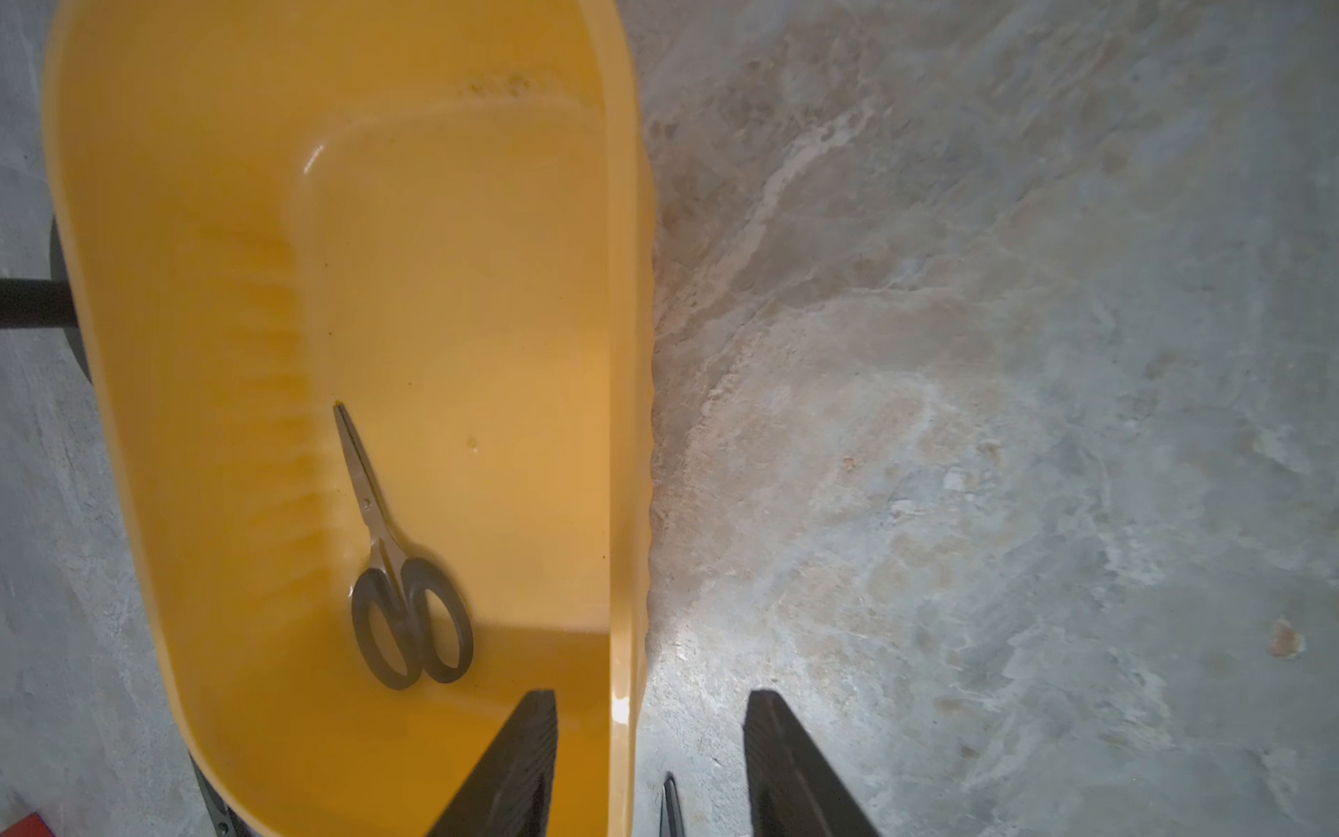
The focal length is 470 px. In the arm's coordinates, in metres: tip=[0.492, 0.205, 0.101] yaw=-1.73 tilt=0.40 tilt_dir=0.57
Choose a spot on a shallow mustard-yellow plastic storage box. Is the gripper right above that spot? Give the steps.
Shallow mustard-yellow plastic storage box: pixel (356, 204)
Spot straight below the gripper: (713, 553)
Offset right in the picture ≈ -0.138 m
Offset up in the picture ≈ 0.120 m
Picture right, in the arm's axes = (cos(yaw), sin(yaw)) = (cos(-1.73), sin(-1.73)) = (-0.159, -0.987)
Picture up, in the arm's axes = (-sin(yaw), cos(yaw)) = (0.987, -0.159)
Move = offset right · picture right + offset up · picture up = -0.138 · (-0.159, -0.987) + 0.120 · (0.987, -0.159) = (0.140, 0.117) m
New position = tip + move = (0.492, 0.205) + (0.140, 0.117) = (0.632, 0.322) m
Length of the move = √(0.140² + 0.117²) = 0.182 m
Lined up (within 0.02 m)? 0.182 ≥ 0.02, so no
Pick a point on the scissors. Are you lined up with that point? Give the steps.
Scissors: pixel (392, 588)
Spot straight below the gripper: (713, 553)
Offset right in the picture ≈ -0.141 m
Offset up in the picture ≈ -0.029 m
Picture right, in the arm's axes = (cos(yaw), sin(yaw)) = (cos(-1.73), sin(-1.73)) = (-0.159, -0.987)
Picture up, in the arm's axes = (-sin(yaw), cos(yaw)) = (0.987, -0.159)
Move = offset right · picture right + offset up · picture up = -0.141 · (-0.159, -0.987) + (-0.029) · (0.987, -0.159) = (-0.006, 0.144) m
New position = tip + move = (0.492, 0.205) + (-0.006, 0.144) = (0.486, 0.349) m
Length of the move = √((-0.006)² + 0.144²) = 0.144 m
Lined up (within 0.02 m)? 0.144 ≥ 0.02, so no
